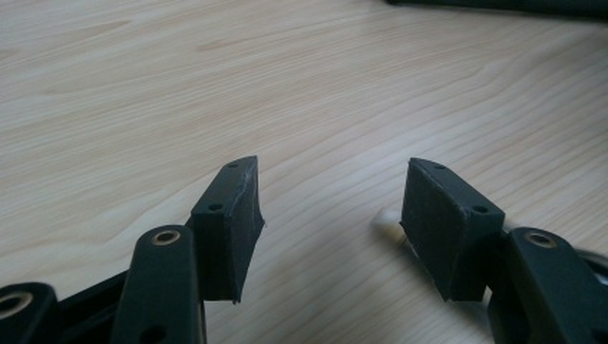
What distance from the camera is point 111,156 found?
15.7 centimetres

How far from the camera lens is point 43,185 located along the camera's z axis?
0.487 ft

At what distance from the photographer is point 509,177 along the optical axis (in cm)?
14.6

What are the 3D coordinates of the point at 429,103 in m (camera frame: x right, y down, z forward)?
(0.069, -0.038, 0.171)

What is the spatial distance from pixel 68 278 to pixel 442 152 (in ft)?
0.575

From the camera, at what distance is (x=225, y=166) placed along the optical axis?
9.6 cm

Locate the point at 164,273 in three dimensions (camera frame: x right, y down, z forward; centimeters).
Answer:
(-2.6, 1.9, 5.8)

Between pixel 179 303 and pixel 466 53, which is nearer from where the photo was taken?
pixel 179 303

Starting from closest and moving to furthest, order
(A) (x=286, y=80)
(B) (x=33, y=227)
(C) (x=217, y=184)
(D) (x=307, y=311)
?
(C) (x=217, y=184)
(D) (x=307, y=311)
(B) (x=33, y=227)
(A) (x=286, y=80)

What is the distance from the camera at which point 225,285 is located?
0.250 feet

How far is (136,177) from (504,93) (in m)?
0.201

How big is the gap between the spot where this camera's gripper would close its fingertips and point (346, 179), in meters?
0.035

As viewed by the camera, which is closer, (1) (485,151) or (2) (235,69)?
(1) (485,151)

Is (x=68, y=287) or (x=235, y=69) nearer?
(x=68, y=287)

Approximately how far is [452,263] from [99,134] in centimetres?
17.6

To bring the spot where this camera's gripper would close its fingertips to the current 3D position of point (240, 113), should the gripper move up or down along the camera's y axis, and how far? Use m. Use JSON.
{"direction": "up", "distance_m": 0.039}

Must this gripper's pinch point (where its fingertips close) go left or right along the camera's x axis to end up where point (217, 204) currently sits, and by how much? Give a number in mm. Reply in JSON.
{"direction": "left", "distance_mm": 31}

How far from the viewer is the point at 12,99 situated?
18.0cm

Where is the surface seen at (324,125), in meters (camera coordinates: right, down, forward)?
(0.011, -0.025, 0.164)

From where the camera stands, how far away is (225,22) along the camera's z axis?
215mm

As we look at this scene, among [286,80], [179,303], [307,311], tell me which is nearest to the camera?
[179,303]

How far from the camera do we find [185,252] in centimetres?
6.3

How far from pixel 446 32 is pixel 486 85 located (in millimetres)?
51

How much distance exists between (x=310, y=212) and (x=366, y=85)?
8.6cm

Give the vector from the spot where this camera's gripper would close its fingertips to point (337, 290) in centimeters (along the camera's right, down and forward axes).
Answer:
(0.3, 3.9, 0.8)

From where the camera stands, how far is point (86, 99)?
17.9cm

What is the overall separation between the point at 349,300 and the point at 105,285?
84 millimetres
